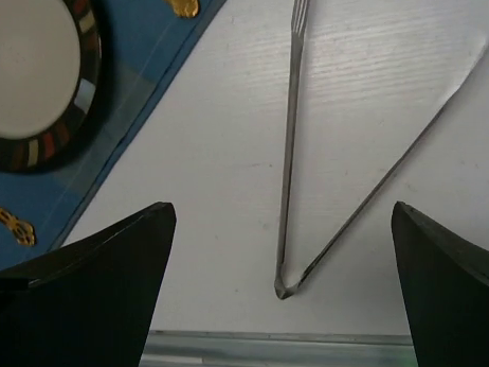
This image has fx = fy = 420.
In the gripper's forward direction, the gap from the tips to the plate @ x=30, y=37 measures 26.7 centimeters.
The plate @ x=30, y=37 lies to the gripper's left.
